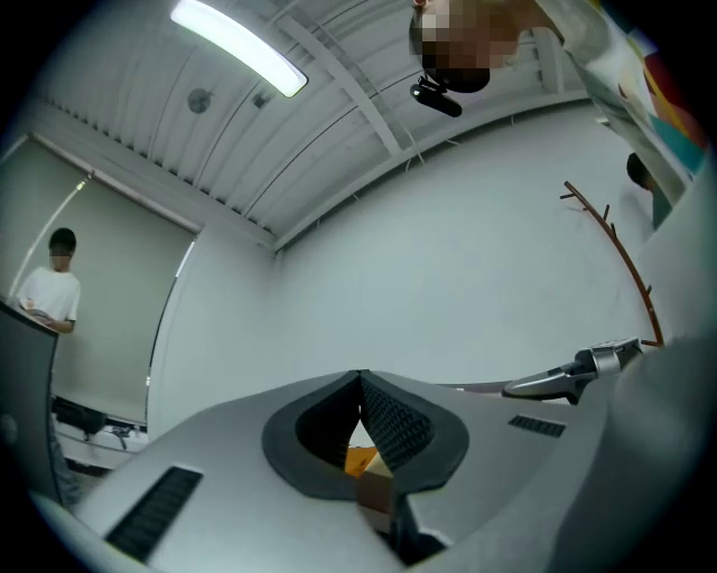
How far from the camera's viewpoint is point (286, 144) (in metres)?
1.256

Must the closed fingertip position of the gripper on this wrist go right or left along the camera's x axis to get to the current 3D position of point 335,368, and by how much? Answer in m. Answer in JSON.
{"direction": "left", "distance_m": 0.159}

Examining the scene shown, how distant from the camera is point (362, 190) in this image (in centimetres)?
171.2

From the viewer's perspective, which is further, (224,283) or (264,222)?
(264,222)

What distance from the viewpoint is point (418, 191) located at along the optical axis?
1239mm

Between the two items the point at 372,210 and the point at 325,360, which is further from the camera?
the point at 372,210

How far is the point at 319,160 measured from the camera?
144.4 cm

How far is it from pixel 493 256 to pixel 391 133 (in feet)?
4.153

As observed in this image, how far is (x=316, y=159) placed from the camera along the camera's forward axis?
1430 millimetres

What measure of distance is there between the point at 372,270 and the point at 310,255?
34.97 inches

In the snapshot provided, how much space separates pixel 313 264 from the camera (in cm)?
172.3

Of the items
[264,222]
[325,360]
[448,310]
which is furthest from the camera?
[264,222]

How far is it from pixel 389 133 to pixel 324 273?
4.493ft

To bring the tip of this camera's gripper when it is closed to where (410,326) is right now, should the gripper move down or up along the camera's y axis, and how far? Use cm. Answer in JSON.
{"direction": "down", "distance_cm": 15.7}

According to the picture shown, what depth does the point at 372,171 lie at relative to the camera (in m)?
1.423

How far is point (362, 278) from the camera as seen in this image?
4.158 ft

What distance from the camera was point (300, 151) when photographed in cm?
133.7

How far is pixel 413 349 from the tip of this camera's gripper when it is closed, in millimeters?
842

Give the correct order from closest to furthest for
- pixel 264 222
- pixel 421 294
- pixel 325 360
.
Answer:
1. pixel 421 294
2. pixel 325 360
3. pixel 264 222

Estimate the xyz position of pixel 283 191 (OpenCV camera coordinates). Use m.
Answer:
(-0.840, -1.114, 1.698)

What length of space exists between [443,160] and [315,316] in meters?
1.785

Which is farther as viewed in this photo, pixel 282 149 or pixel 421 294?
pixel 282 149

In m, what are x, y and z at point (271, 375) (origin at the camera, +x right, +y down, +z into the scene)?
(-0.858, 0.870, 1.485)

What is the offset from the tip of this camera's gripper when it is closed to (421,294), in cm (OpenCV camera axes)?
(36.5, -1.8, 83.6)

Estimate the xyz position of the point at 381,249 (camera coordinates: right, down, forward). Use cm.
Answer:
(18.2, -30.3, 125.5)

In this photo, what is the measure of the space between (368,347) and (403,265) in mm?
575

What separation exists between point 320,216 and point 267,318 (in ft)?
4.648
